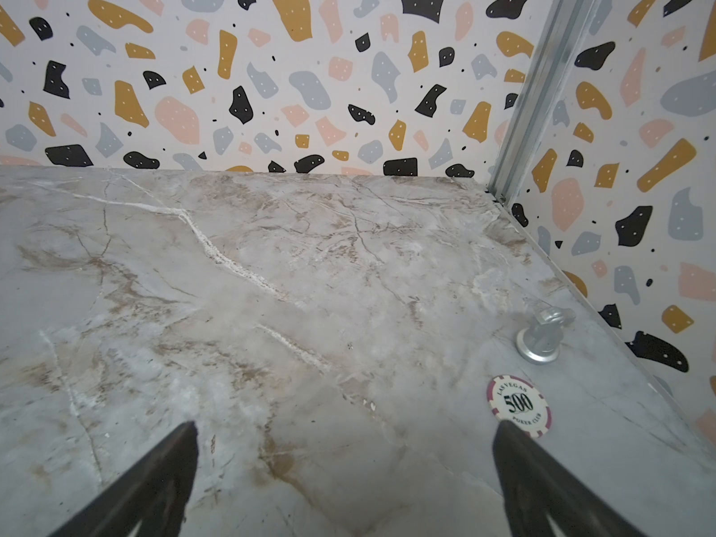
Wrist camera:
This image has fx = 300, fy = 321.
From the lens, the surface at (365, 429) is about 7.4 inches away.
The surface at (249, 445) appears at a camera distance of 6.8 inches.
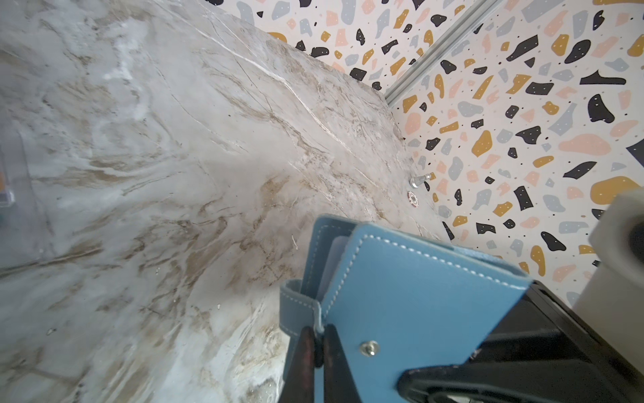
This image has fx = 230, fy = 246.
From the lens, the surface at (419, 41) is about 23.7 inches away.
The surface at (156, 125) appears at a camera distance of 9.2 inches.
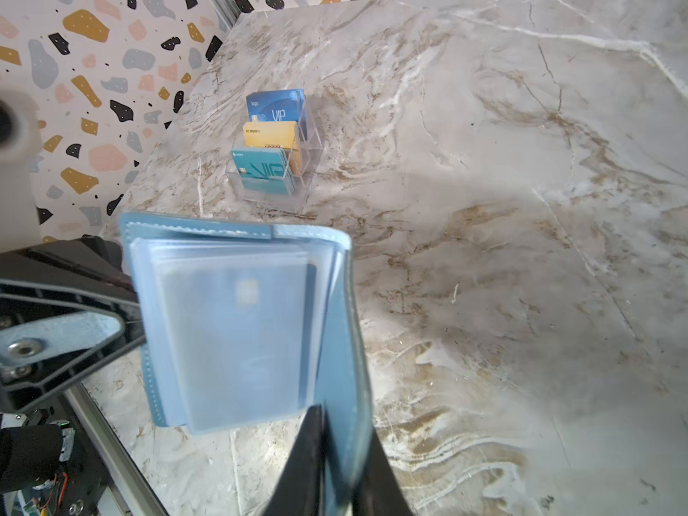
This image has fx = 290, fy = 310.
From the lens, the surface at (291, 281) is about 4.3 inches away.
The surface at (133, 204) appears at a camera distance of 20.6 inches.
